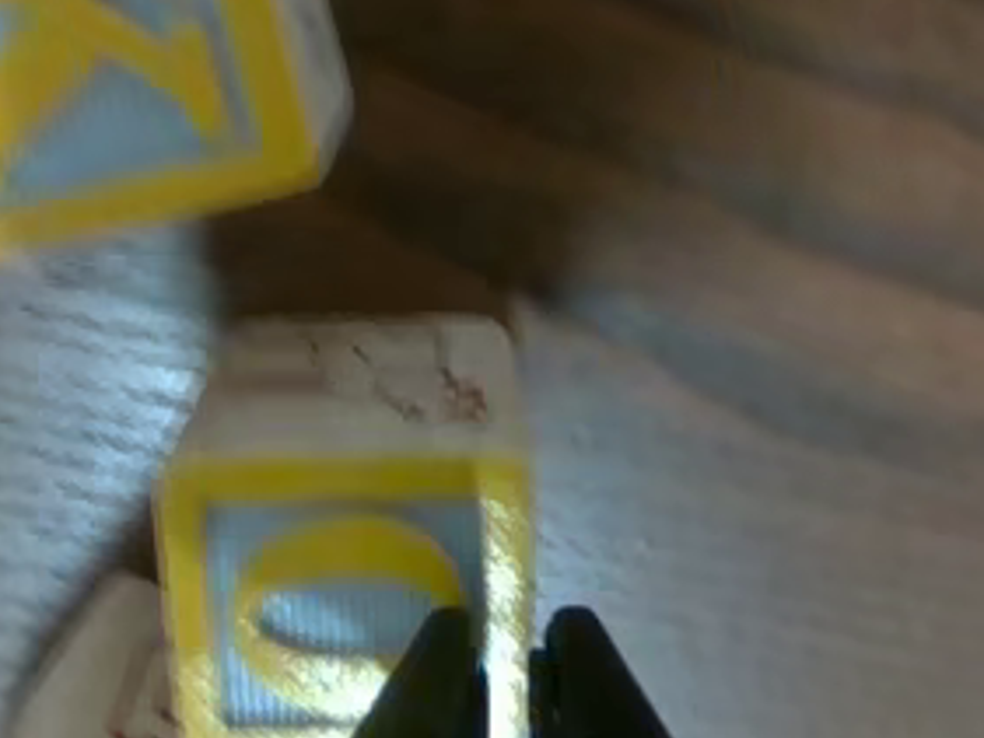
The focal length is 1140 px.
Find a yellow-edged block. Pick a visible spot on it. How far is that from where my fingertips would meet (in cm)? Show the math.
Where the fingertips would meet: pixel (483, 673), depth ≈ 9.5 cm
Yellow-edged block: pixel (351, 484), depth ≈ 9.0 cm
Ahead = object depth - fingertip depth = 9.0 - 9.5 = -0.5 cm
Right of the fingertips ≈ -1.0 cm
Down from the fingertips ≈ -1.7 cm
Straight-line distance = sqrt(ahead^2 + right^2 + down^2) = sqrt((-0.5)^2 + (-1.0)^2 + (-1.7)^2) = 2.0 cm
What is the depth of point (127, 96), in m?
0.080
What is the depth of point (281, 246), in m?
0.115
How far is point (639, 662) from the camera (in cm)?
13.3
